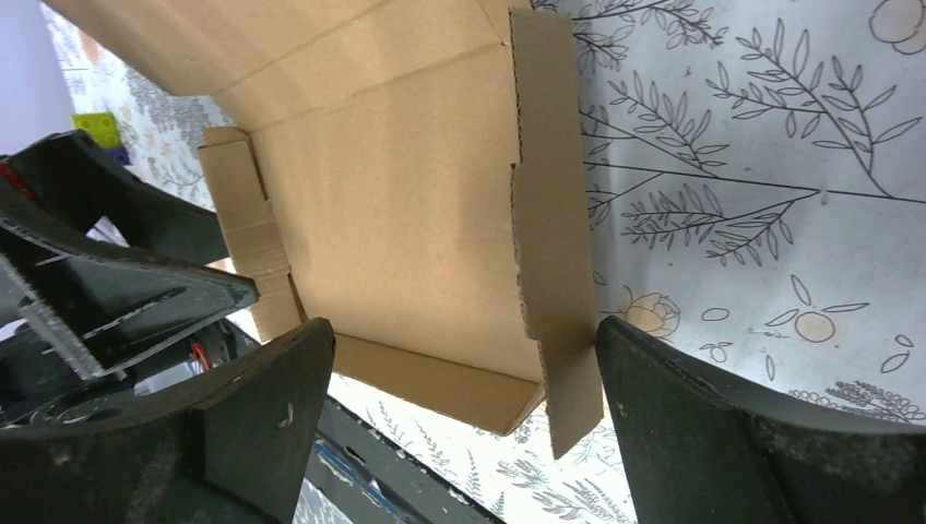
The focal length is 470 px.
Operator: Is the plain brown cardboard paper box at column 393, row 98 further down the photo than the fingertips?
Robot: No.
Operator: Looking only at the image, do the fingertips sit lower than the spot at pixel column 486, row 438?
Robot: No.
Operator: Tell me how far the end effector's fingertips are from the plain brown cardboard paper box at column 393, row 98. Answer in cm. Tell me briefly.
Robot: I estimate 10.6 cm.
